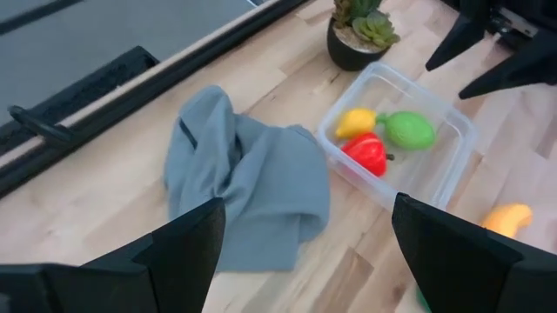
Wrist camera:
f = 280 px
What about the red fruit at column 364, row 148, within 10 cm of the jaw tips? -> no
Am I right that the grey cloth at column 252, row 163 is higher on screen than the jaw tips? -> yes
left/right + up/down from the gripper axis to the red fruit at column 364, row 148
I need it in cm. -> right by 9.0 cm / down by 4.9 cm
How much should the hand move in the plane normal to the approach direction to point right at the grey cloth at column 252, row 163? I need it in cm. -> left by 4.1 cm / down by 5.0 cm
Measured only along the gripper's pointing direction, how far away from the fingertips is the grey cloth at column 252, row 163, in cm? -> around 17.9 cm
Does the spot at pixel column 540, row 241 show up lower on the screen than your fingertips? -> yes
